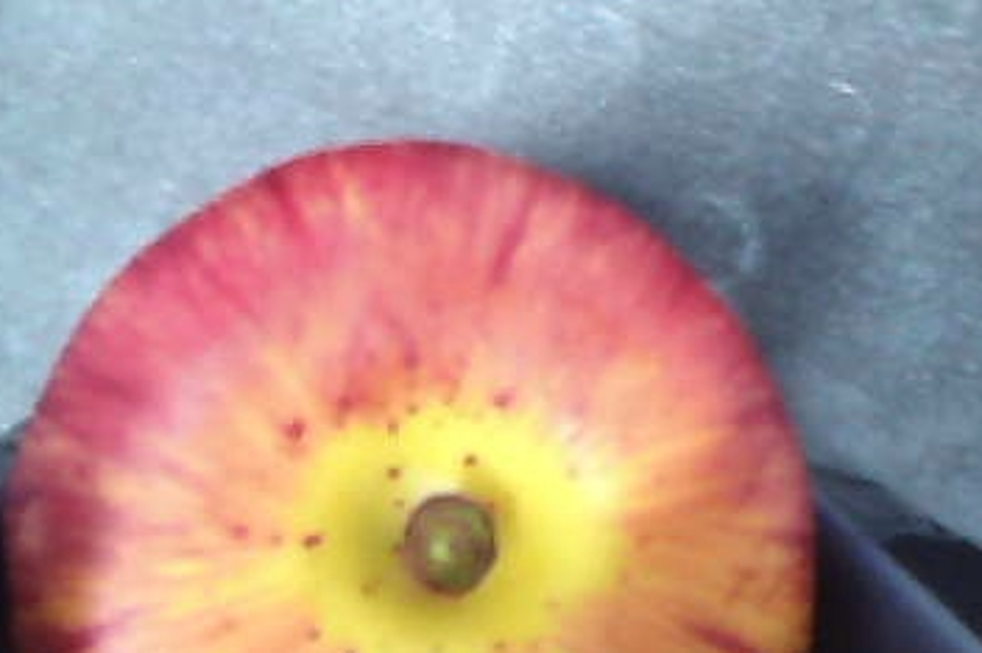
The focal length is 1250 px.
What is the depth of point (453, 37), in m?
0.176
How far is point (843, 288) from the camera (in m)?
0.162
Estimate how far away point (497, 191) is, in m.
0.103
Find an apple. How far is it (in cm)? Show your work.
Pixel: (411, 464)
Edge pixels: (6, 506), (810, 506)
Span in the image = 810 - 6 = 804 px
Actual span ≈ 6.3 cm
Distance = focal length · actual span / span in the image = 1250 · 6.3 / 804 = 9.8 cm
